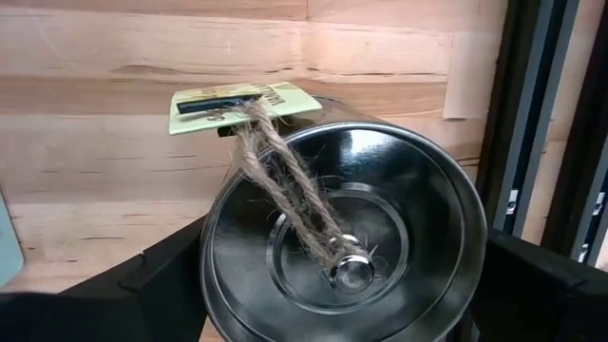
Looking at the image, is the shiny silver cup at pixel (x=427, y=242) situated on the gripper's left or right? right
